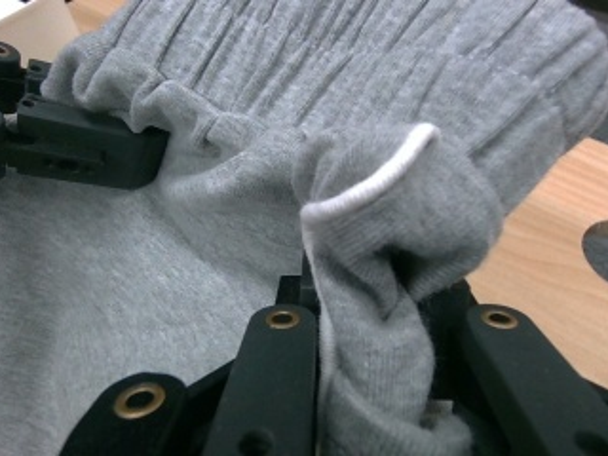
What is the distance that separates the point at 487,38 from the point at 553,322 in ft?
0.592

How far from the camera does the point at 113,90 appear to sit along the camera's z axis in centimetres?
10.2

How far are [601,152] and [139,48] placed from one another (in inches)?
11.69

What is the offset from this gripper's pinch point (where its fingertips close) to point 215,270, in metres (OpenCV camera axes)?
(-0.041, 0.006, 0.009)

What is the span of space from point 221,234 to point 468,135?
69mm

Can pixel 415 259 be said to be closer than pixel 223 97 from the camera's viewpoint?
Yes

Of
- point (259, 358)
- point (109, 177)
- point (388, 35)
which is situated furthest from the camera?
point (109, 177)

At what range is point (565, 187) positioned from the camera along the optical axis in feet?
0.842

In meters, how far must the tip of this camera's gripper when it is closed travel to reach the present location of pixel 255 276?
0.031

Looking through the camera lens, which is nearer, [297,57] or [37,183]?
[297,57]

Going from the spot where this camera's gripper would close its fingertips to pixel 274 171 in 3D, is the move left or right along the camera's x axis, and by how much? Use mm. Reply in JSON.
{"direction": "left", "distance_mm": 22}

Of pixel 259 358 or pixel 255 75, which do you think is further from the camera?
pixel 255 75

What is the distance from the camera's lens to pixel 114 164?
11.2 centimetres

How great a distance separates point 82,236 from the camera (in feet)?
0.442

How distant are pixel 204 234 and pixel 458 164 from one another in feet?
0.242

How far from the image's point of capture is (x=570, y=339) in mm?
202

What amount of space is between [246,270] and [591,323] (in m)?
0.191

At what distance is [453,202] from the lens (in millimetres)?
70

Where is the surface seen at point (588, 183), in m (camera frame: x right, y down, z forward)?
(0.185, -0.029, 0.256)

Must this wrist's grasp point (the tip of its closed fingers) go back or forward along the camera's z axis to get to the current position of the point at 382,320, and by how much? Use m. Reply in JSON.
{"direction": "back", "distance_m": 0.037}

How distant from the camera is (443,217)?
70mm

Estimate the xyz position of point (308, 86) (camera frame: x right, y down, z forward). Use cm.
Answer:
(0.1, -3.3, 9.8)

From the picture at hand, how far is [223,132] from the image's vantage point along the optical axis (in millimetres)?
100

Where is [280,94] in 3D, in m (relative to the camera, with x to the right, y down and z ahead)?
(-0.006, -0.033, 0.101)

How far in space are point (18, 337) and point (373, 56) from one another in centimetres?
12.6

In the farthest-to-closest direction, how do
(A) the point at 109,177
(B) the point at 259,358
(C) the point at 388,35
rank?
(A) the point at 109,177
(C) the point at 388,35
(B) the point at 259,358

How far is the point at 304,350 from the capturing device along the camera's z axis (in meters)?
0.064
